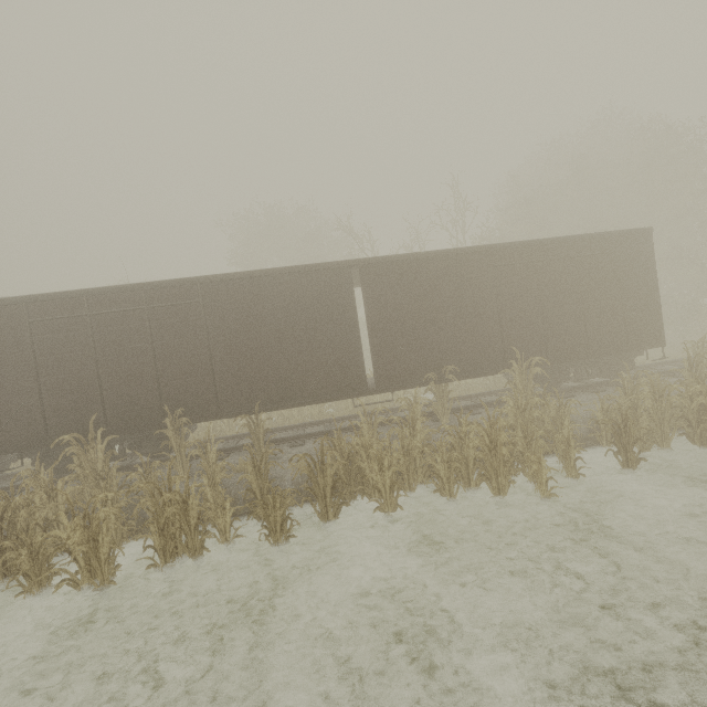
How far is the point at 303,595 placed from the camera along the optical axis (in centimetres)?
530

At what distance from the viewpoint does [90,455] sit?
7785 millimetres

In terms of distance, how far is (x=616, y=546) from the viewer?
533cm

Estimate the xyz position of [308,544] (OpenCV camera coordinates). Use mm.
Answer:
(-844, 3594, 6668)

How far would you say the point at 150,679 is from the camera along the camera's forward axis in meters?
4.26

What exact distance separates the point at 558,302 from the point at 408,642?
9533mm

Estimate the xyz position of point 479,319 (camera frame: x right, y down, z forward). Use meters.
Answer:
(3.59, -0.96, 10.03)

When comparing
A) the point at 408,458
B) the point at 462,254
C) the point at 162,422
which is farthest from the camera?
the point at 462,254

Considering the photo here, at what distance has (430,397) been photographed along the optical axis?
61.4 feet

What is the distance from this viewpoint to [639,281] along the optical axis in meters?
10.7

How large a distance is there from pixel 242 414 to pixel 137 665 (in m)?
5.12

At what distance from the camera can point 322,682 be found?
154 inches

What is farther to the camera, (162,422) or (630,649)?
(162,422)

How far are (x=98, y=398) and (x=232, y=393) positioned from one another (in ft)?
10.4

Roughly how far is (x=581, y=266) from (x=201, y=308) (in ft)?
35.5

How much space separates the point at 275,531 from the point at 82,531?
9.76 feet

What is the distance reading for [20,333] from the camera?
843 centimetres

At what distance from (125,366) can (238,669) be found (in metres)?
7.12

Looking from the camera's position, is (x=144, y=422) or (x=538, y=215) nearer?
(x=144, y=422)

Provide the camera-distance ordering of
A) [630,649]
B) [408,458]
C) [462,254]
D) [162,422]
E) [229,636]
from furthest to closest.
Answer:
[462,254]
[162,422]
[408,458]
[229,636]
[630,649]

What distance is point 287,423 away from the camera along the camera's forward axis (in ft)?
43.4

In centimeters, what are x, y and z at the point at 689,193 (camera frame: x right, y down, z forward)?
(1997, -948, 2098)
